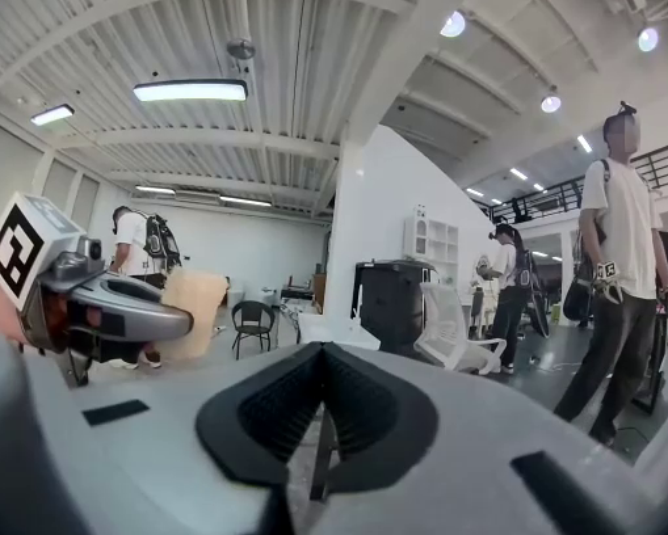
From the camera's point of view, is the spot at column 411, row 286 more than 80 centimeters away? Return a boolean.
true

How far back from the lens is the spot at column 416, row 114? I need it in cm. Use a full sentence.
Looking through the camera, the spot at column 416, row 114 is about 460.5 centimeters away.

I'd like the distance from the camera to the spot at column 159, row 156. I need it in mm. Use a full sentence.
The estimated depth of the spot at column 159, row 156 from the camera is 2547 millimeters.

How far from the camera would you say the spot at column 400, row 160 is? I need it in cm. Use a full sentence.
In this image, the depth of the spot at column 400, row 160 is roughly 321.4 centimeters.

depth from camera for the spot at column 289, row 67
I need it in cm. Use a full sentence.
The estimated depth of the spot at column 289, row 67 from the camera is 124.2 centimeters.

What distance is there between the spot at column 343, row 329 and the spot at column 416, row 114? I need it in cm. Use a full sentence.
The segment joining the spot at column 343, row 329 and the spot at column 416, row 114 has a length of 636.3 centimeters.

